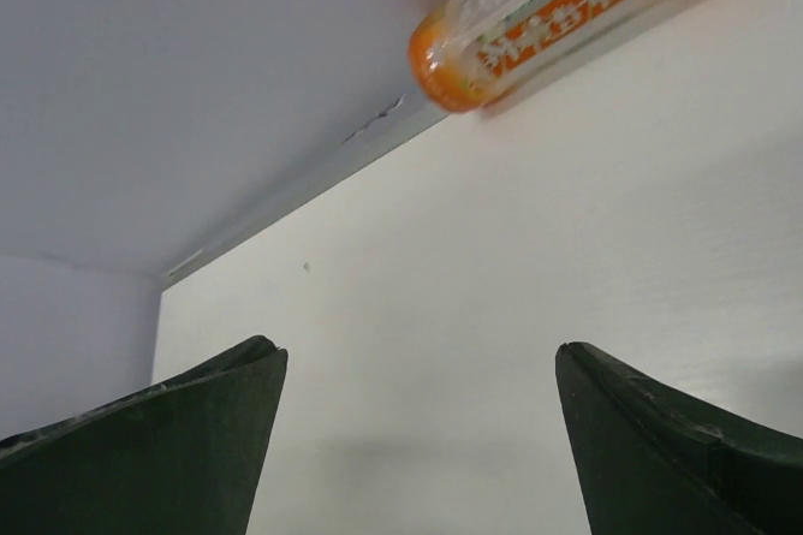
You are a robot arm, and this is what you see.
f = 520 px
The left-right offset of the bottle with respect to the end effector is 0.037 m to the right.
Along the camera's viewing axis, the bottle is 0.287 m out.
